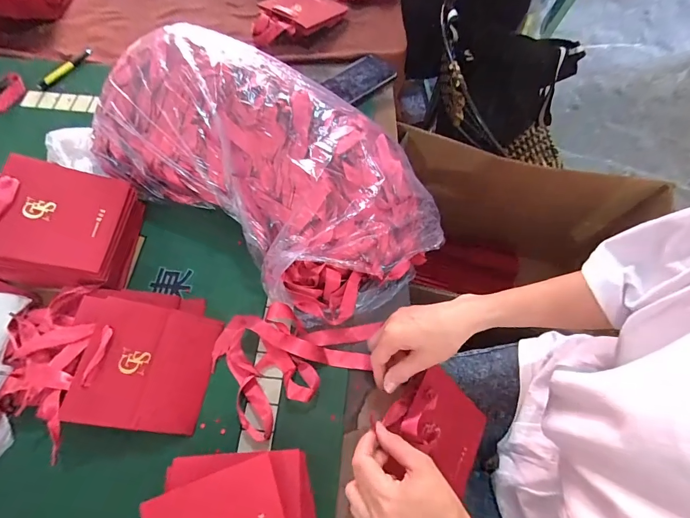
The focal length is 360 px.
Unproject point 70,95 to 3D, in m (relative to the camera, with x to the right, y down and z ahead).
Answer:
(-0.495, -0.296, 0.650)

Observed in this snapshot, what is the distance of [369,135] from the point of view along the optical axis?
49.0 cm

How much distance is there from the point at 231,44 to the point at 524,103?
71.6 cm

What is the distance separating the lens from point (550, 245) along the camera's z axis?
916 mm

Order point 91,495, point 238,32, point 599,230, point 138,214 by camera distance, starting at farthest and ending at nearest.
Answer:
point 599,230, point 238,32, point 138,214, point 91,495

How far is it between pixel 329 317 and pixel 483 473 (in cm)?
33.2

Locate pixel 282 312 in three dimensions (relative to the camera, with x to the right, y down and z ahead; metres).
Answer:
(-0.076, 0.065, 0.437)

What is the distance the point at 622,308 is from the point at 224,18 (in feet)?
2.866

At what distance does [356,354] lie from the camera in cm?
47.3

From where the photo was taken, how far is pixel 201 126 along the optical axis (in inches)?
18.52

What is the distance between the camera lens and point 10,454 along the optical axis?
0.421 meters

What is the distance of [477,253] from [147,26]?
944 mm

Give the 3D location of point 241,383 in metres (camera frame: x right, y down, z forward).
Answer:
(-0.131, 0.158, 0.457)

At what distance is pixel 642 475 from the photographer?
23.8 centimetres

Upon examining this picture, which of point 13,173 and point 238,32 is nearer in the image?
point 13,173

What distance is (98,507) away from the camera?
0.407 metres

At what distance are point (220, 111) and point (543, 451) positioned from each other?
22.65 inches

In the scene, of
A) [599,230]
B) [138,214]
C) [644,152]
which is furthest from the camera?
[644,152]

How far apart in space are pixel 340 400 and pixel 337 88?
518mm

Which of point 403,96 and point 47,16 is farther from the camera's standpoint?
point 403,96

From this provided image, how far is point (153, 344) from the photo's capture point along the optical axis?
0.440 metres

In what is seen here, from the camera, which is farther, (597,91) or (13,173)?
(597,91)

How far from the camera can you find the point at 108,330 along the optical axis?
1.379 ft
